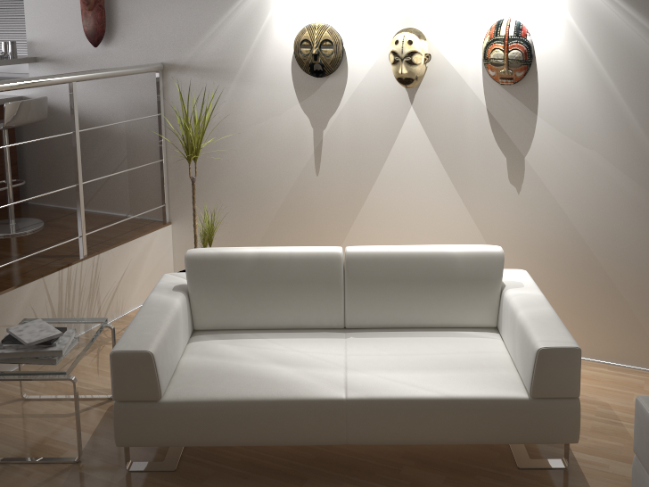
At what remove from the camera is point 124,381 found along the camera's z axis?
3.06 m

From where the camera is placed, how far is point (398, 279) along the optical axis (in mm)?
3590

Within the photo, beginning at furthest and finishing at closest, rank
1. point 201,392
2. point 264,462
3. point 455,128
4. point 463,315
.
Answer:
point 455,128 > point 463,315 > point 264,462 > point 201,392

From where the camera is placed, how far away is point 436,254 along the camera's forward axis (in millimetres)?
3599

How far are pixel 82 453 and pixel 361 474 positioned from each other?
3.80 feet

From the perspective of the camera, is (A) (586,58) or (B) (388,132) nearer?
(A) (586,58)

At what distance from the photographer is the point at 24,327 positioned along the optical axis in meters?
3.46

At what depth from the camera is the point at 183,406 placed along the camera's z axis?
3086 mm

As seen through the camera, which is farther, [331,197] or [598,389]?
[331,197]

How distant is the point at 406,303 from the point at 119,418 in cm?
131

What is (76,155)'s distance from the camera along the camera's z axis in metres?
4.35

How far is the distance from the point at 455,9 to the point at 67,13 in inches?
107

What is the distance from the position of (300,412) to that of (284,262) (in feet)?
2.52

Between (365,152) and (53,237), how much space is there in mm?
2023

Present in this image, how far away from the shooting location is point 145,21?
15.9ft

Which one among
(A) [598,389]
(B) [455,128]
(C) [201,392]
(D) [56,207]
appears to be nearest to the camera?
(C) [201,392]

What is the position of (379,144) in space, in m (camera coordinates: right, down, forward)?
(0.31, -0.56, 4.37)

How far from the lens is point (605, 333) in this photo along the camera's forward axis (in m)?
4.11

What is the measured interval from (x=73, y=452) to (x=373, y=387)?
1.33 m

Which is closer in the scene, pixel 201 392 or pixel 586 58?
pixel 201 392

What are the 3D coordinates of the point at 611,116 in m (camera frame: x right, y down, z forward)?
(1.41, -0.62, 3.78)

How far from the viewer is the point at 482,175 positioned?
4.15 metres

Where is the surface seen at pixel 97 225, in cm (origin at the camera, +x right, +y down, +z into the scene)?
(-148, -12, 515)
